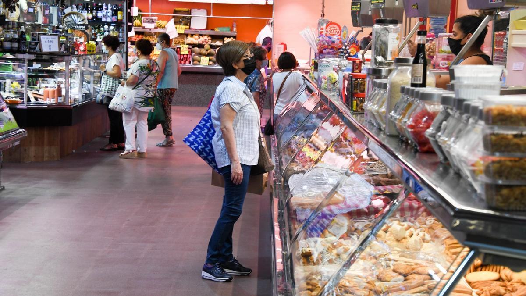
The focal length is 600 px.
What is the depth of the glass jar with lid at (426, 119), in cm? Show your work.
Opposite edges: (435, 88), (420, 152)
Actual size ≈ 20.8 cm
Size in pixels = √((435 − 420)² + (152 − 88)²) = 66 px
Distance = focal length × actual size / size in pixels = 600 × 20.8 / 66 = 189.1 cm
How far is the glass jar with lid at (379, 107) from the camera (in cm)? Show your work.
Opposite edges: (381, 79), (378, 127)
Actual size ≈ 20.6 cm
Size in pixels = √((381 − 378)² + (127 − 79)²) = 48 px
Distance = focal length × actual size / size in pixels = 600 × 20.6 / 48 = 257.5 cm
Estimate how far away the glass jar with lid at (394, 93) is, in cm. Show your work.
Opposite edges: (401, 57), (392, 135)
Actual size ≈ 31.0 cm
Size in pixels = √((401 − 392)² + (135 − 57)²) = 79 px
Distance = focal length × actual size / size in pixels = 600 × 31.0 / 79 = 235.4 cm
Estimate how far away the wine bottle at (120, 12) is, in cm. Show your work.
Opposite edges: (120, 4), (120, 21)
Actual size ≈ 33.1 cm
Size in pixels = 21 − 4 = 17 px
Distance = focal length × actual size / size in pixels = 600 × 33.1 / 17 = 1168.2 cm
